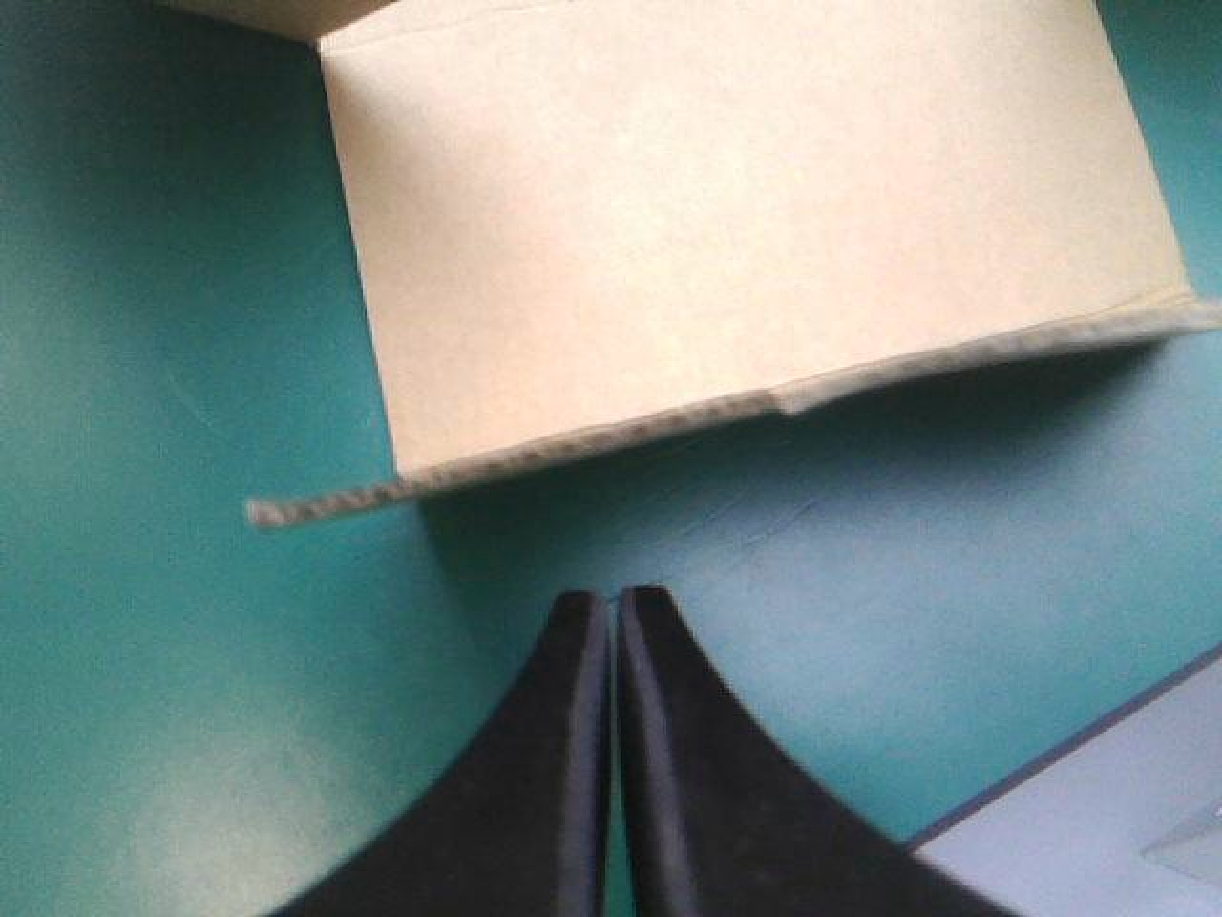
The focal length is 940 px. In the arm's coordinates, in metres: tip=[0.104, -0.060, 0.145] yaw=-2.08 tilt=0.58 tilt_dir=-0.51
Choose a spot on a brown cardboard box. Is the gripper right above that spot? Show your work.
Brown cardboard box: pixel (646, 218)
Where the gripper would land: (613, 645)
Error right in the picture ≈ 0.010 m
Error up in the picture ≈ 0.095 m
Picture right, in the arm's axes = (cos(yaw), sin(yaw)) = (cos(-2.08), sin(-2.08)) = (-0.487, -0.873)
Picture up, in the arm's axes = (-sin(yaw), cos(yaw)) = (0.873, -0.487)
Move = error right * picture right + error up * picture up = 0.010 * (-0.487, -0.873) + 0.095 * (0.873, -0.487) = (0.078, -0.055) m
New position = tip + move = (0.104, -0.060) + (0.078, -0.055) = (0.182, -0.115) m
Distance to move = sqrt(0.078^2 + (-0.055)^2) = 0.095 m
Lined up (within 0.02 m)? 0.095 >= 0.02, so no
